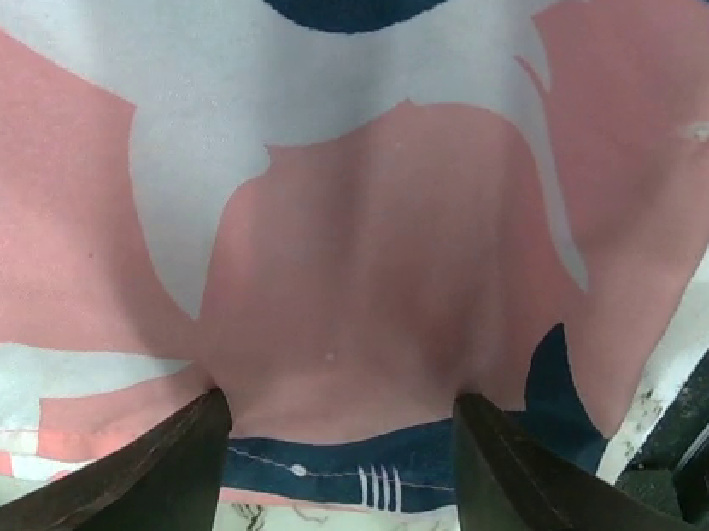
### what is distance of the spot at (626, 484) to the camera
18.3 cm.

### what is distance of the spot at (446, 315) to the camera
12.5 cm.

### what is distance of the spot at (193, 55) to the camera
9.8 cm.

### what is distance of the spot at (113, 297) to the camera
12.4 cm.

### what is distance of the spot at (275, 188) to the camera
11.1 cm.

